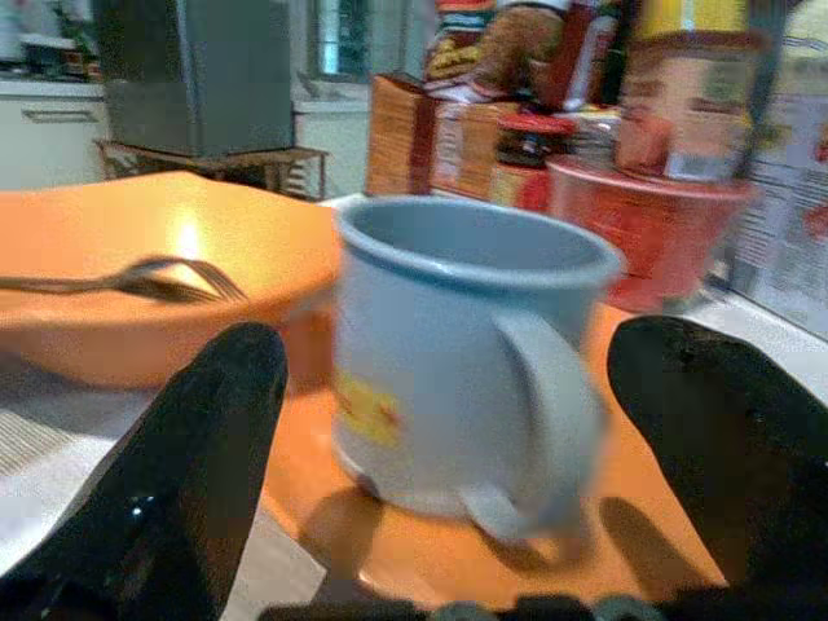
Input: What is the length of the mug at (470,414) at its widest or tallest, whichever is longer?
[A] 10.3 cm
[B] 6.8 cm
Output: [A]
